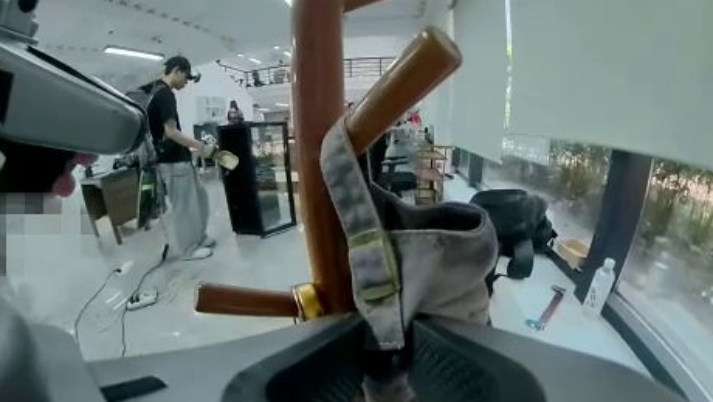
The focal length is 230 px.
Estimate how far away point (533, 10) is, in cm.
81.4
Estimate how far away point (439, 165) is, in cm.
275.7
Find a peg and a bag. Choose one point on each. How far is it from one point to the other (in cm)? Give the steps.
Peg: pixel (405, 92), depth ≈ 8.4 cm
Bag: pixel (427, 253), depth ≈ 9.0 cm
Offset across the image ≈ 6.3 cm
Depth offset = 9.0 - 8.4 = 0.6 cm
Straight-line distance = √(offset across the image² + depth offset²) = √(6.3² + 0.6²) = 6.3 cm
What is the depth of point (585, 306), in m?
0.614
